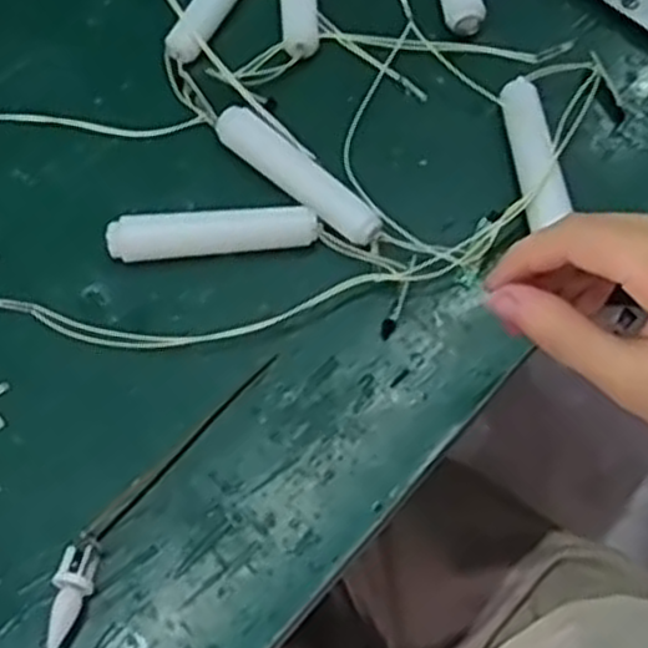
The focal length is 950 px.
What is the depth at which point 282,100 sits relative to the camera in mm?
442

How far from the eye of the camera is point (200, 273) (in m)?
0.412

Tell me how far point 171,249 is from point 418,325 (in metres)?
0.111

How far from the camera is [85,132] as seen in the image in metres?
0.445

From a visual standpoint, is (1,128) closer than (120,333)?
No

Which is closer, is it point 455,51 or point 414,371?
point 414,371

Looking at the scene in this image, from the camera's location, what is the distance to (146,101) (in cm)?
45.0

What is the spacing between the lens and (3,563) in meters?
0.366

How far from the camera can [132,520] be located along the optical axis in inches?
14.66

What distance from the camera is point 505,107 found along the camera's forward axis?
437mm

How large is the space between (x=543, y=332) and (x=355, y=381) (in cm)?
9.6

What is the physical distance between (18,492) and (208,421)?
0.078m

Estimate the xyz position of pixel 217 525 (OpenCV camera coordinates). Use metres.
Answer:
(-0.041, 0.076, 0.373)

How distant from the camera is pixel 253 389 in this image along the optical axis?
394 mm

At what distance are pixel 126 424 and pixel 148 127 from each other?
0.148 metres

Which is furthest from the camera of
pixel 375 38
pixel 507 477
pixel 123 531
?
pixel 507 477

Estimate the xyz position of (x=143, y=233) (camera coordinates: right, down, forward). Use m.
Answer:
(-0.078, -0.039, 0.407)

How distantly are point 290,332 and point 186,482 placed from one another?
0.076 meters

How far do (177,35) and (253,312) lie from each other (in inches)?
5.87

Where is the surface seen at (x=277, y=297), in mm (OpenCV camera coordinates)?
(-20, -12, 408)

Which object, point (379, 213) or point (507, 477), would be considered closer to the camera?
point (379, 213)

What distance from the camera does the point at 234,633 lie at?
0.358 metres

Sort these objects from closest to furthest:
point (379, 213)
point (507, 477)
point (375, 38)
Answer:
point (379, 213) → point (375, 38) → point (507, 477)
